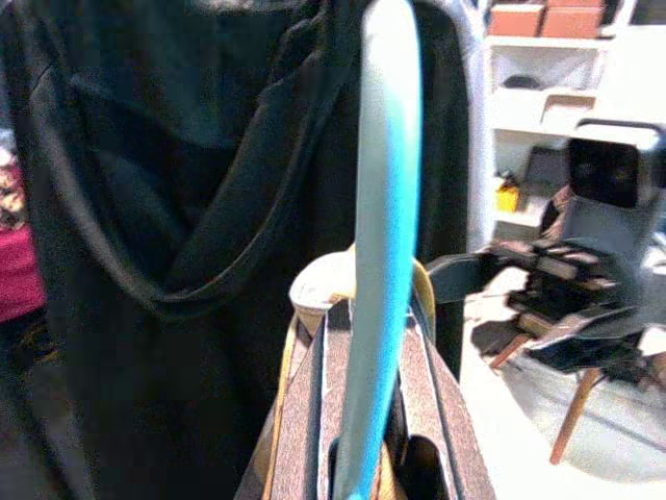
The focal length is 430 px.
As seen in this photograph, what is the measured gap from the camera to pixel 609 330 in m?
0.20

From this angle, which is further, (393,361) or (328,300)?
(328,300)

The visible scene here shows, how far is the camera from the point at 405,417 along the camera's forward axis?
0.223ft

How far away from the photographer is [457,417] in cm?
6.8

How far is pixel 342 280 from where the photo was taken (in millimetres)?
115

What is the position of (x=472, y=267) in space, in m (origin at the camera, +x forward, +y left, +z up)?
(0.242, -0.082, -0.012)

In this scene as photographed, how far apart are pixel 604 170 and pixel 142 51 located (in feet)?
1.09

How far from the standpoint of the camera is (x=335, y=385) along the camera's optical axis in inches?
2.90

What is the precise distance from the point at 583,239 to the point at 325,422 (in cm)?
22.5

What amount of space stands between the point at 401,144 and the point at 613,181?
221 mm

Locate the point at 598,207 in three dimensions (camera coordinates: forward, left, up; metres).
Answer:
(0.233, -0.151, 0.022)

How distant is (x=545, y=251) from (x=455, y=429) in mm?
195

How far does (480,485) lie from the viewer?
0.198 feet

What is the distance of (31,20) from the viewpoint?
1.074 feet

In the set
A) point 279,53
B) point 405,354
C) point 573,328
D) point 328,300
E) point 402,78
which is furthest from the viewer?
point 279,53

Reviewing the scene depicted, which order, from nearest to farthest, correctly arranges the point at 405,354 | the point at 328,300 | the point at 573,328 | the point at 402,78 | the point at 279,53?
the point at 402,78 → the point at 405,354 → the point at 328,300 → the point at 573,328 → the point at 279,53

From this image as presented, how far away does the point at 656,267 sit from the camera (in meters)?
0.23

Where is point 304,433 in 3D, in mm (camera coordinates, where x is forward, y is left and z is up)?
(67, 4, -30)

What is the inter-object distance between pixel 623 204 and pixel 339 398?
0.22 meters

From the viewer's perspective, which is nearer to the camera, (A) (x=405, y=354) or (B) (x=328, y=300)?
(A) (x=405, y=354)

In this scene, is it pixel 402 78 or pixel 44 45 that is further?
pixel 44 45

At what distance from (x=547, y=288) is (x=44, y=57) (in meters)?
0.40

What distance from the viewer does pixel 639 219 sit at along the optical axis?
0.22 m
